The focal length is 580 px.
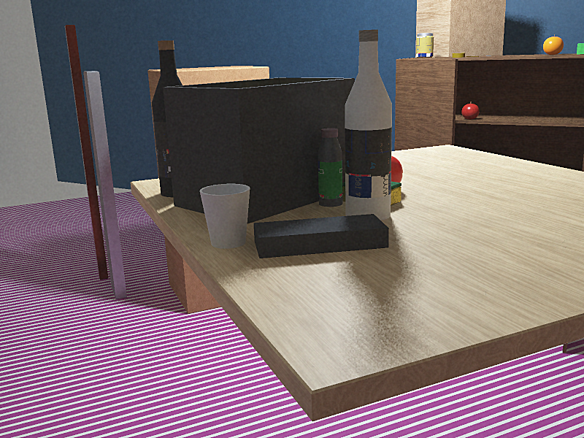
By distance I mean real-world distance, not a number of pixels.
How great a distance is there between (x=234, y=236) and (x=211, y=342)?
179.6cm

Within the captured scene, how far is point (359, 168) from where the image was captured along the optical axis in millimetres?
930

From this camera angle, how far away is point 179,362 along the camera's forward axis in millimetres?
2383

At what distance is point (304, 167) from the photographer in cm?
104.2

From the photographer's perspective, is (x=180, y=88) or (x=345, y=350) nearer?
(x=345, y=350)

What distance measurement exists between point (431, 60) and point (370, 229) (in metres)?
1.96

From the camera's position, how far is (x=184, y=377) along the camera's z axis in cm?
226.9

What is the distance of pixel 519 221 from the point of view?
3.025ft

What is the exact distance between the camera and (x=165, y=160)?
3.739 feet

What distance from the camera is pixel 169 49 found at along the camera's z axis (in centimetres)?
110.3

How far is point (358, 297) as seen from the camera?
662 millimetres

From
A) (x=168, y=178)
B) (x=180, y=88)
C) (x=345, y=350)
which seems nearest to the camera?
(x=345, y=350)

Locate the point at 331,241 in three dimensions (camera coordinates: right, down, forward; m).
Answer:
(0.055, 0.032, 0.806)

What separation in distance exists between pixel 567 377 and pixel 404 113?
1.36 metres

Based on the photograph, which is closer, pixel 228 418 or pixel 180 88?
pixel 180 88

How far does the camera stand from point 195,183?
102.9 centimetres

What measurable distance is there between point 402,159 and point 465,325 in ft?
3.02

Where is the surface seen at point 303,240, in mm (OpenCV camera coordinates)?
(16, 30, 799)

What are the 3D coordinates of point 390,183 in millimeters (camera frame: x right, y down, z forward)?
(162, -59, 954)

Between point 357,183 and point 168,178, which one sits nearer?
point 357,183

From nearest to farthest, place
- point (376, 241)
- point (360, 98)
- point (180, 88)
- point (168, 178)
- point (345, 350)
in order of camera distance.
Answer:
point (345, 350)
point (376, 241)
point (360, 98)
point (180, 88)
point (168, 178)

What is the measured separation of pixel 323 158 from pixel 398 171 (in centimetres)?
17.5

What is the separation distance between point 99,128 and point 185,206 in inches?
75.15
